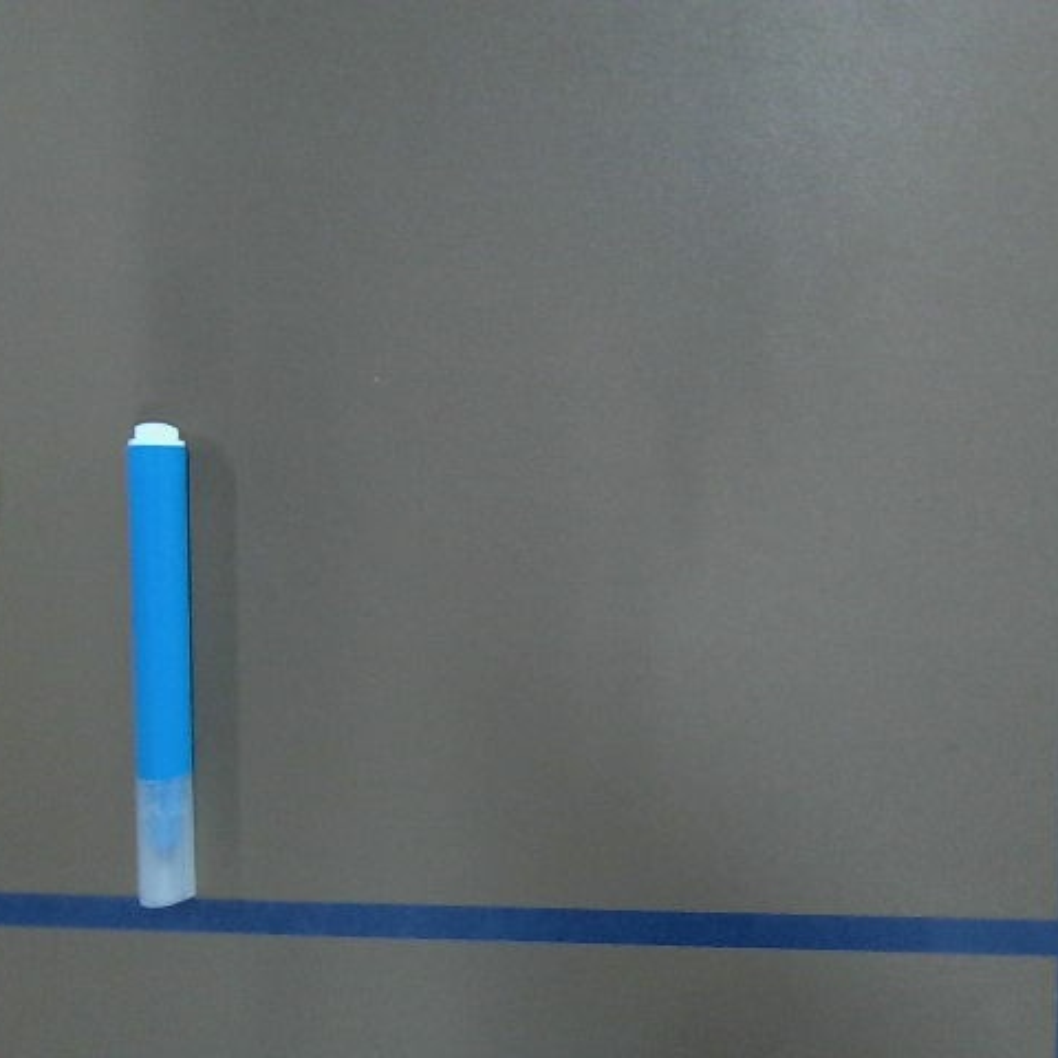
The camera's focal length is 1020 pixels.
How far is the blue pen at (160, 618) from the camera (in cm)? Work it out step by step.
True span ≈ 13.4 cm
Edges: (156, 423), (167, 904)
Apparent span = √((167 - 156)² + (904 - 423)²) = 481 px
Depth = focal length · true span / apparent span = 1020 · 13.4 / 481 = 28.4 cm
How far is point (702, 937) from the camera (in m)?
0.286
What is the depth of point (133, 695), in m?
0.294
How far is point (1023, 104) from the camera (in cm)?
27.2
